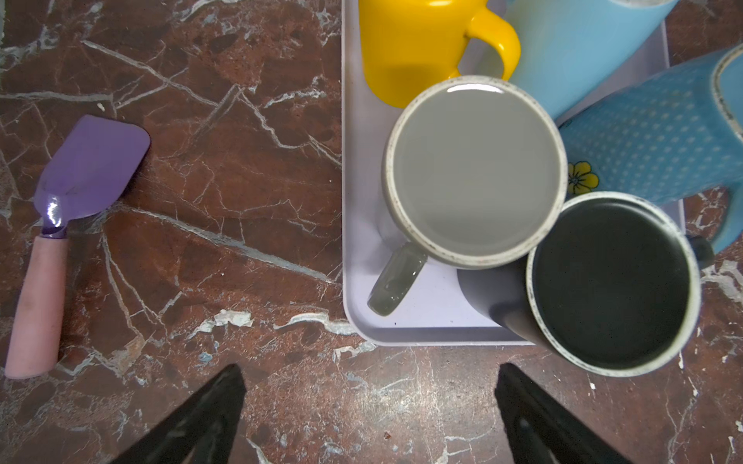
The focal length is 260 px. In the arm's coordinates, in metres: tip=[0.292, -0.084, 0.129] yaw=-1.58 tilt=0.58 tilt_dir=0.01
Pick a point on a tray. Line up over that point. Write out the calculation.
Tray: at (434, 318)
Spot straight below the gripper: (369, 314)
Error right in the picture ≈ 0.054 m
Error up in the picture ≈ -0.004 m
Picture right, in the arm's axes = (cos(yaw), sin(yaw)) = (cos(-1.58), sin(-1.58)) = (-0.009, -1.000)
Picture up, in the arm's axes = (-sin(yaw), cos(yaw)) = (1.000, -0.009)
Move = error right × picture right + error up × picture up = 0.054 × (-0.009, -1.000) + (-0.004) × (1.000, -0.009) = (-0.004, -0.054) m
Goal = tip + move = (0.292, -0.084) + (-0.004, -0.054) = (0.288, -0.138) m
Length of the move = √((-0.004)² + (-0.054)²) = 0.054 m
Lined up to begin with (within 0.02 m)? 0.054 ≥ 0.02, so no
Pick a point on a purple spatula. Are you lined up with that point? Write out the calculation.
Purple spatula: at (89, 171)
Spot straight below the gripper: (369, 314)
Error right in the picture ≈ -0.230 m
Error up in the picture ≈ 0.110 m
Picture right, in the arm's axes = (cos(yaw), sin(yaw)) = (cos(-1.58), sin(-1.58)) = (-0.009, -1.000)
Picture up, in the arm's axes = (-sin(yaw), cos(yaw)) = (1.000, -0.009)
Move = error right × picture right + error up × picture up = -0.230 × (-0.009, -1.000) + 0.110 × (1.000, -0.009) = (0.112, 0.229) m
Goal = tip + move = (0.292, -0.084) + (0.112, 0.229) = (0.404, 0.145) m
Length of the move = √(0.112² + 0.229²) = 0.255 m
Lined up (within 0.02 m)? 0.255 ≥ 0.02, so no
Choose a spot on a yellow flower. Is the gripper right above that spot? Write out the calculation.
Yellow flower: at (581, 179)
Spot straight below the gripper: (369, 314)
Error right in the picture ≈ 0.145 m
Error up in the picture ≈ 0.091 m
Picture right, in the arm's axes = (cos(yaw), sin(yaw)) = (cos(-1.58), sin(-1.58)) = (-0.009, -1.000)
Picture up, in the arm's axes = (-sin(yaw), cos(yaw)) = (1.000, -0.009)
Move = error right × picture right + error up × picture up = 0.145 × (-0.009, -1.000) + 0.091 × (1.000, -0.009) = (0.090, -0.146) m
Goal = tip + move = (0.292, -0.084) + (0.090, -0.146) = (0.382, -0.230) m
Length of the move = √(0.090² + (-0.146)²) = 0.172 m
Lined up (within 0.02 m)? 0.172 ≥ 0.02, so no
